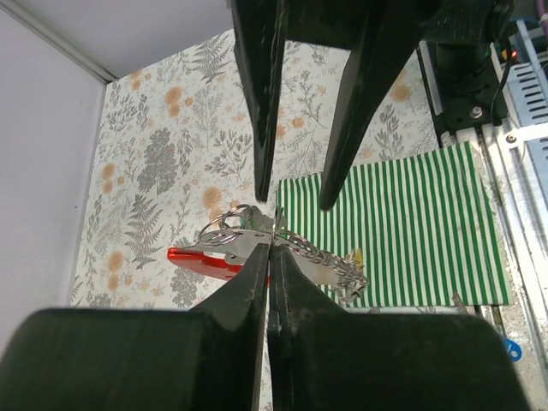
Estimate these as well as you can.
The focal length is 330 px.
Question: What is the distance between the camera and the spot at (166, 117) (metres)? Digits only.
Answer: 0.704

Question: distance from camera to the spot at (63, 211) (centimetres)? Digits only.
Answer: 71.6

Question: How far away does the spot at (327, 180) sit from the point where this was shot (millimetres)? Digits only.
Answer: 131

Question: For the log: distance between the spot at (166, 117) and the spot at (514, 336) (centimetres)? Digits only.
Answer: 68.7

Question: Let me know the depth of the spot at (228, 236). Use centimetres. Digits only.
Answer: 15.1

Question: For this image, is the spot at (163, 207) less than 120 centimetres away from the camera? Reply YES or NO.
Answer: YES

